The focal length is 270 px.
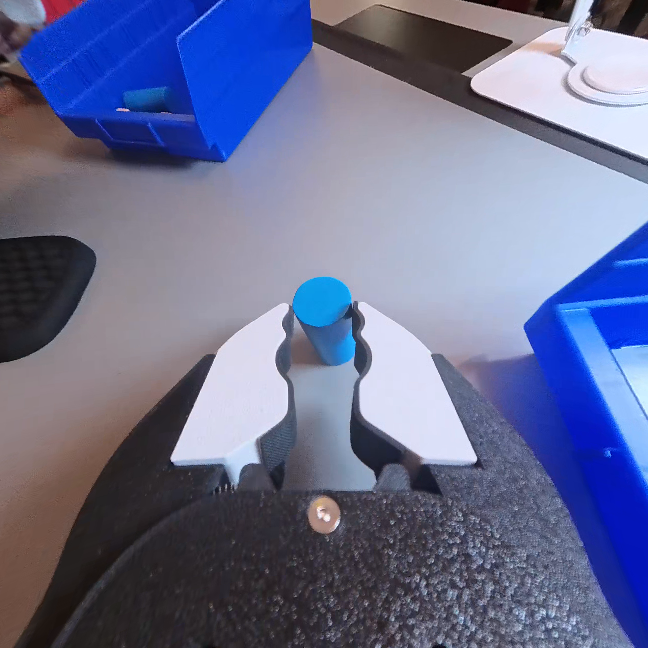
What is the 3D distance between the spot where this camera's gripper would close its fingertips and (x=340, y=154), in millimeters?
217

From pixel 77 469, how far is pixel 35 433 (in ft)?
0.163

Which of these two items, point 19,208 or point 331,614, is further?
point 19,208

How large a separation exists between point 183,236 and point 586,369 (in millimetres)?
304

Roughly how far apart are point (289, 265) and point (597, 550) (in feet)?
0.786

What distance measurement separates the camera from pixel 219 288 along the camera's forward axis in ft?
0.743

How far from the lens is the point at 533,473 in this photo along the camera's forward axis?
0.060 metres

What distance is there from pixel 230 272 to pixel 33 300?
0.536 ft

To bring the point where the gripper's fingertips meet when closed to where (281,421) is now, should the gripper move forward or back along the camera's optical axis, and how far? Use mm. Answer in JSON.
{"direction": "back", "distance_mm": 73}

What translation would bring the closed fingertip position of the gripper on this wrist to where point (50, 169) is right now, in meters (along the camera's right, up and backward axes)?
(-0.360, 0.196, -0.215)

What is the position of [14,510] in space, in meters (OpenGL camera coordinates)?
(-0.195, -0.117, -0.171)

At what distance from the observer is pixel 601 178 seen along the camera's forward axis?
0.217m

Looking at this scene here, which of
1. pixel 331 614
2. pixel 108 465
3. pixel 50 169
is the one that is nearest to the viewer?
pixel 331 614

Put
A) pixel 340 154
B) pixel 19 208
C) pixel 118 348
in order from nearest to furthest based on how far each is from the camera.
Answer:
pixel 118 348 → pixel 340 154 → pixel 19 208

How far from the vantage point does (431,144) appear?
26.7cm

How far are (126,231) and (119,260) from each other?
4.0cm

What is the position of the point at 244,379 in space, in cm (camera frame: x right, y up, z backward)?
(-2.4, -1.7, -8.4)

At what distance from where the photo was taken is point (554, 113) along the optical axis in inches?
9.93

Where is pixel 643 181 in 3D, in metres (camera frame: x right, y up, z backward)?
(0.246, 0.109, -0.209)

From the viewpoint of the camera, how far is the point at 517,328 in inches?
6.88

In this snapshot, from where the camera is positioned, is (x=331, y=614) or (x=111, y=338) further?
(x=111, y=338)

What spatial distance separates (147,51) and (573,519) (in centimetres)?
64.2

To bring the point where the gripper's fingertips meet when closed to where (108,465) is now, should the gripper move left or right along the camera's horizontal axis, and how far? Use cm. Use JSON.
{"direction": "left", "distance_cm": 4.9}

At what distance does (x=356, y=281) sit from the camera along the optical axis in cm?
20.9

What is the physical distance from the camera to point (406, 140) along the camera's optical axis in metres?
0.275

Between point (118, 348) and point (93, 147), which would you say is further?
point (93, 147)

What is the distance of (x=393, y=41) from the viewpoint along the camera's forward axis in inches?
14.68
